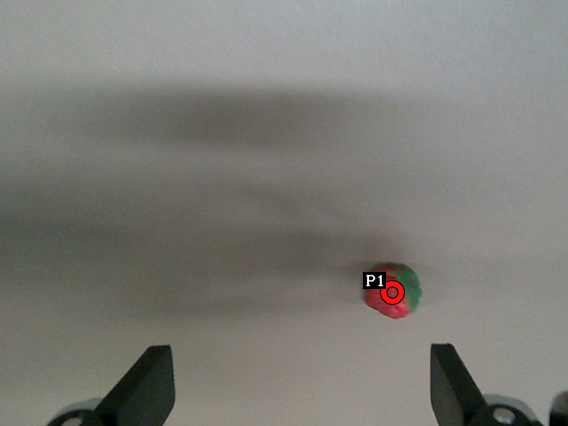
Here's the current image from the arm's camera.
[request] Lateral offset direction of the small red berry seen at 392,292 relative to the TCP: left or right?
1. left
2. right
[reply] 2. right
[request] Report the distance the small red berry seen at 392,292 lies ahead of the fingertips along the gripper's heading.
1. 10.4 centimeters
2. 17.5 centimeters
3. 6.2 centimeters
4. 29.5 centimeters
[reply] 1. 10.4 centimeters
